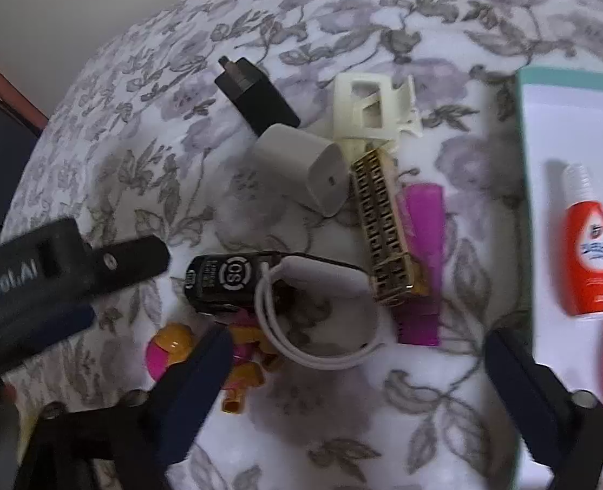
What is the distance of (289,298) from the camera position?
6.93 inches

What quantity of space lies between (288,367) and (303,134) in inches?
4.72

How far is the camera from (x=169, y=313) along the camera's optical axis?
21.2 cm

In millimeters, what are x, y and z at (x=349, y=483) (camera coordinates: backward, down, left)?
(-133, 119, -18)

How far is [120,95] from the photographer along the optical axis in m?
0.391

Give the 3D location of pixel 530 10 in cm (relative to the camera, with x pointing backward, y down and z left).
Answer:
(-17.1, -19.3, -17.6)

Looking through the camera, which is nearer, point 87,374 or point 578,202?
point 578,202

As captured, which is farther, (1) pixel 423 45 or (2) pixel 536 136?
(1) pixel 423 45

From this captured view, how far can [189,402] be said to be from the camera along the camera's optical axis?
8.1cm

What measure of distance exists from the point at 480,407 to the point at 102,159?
41.4cm

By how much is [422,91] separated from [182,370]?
0.658ft

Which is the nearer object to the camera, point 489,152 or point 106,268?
point 106,268

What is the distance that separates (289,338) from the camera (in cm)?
17.2

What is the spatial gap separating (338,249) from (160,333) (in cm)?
10.9

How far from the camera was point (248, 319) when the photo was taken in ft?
0.555

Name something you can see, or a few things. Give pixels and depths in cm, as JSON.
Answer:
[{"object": "purple comb", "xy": [428, 223], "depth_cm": 15.1}, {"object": "red bottle", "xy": [589, 251], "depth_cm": 10.1}, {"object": "teal-rimmed tray", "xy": [548, 200], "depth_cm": 13.3}, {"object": "gold-patterned bar", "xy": [385, 226], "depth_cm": 14.6}]

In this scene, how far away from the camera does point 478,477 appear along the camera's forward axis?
110 mm

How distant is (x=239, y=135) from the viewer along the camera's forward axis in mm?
241
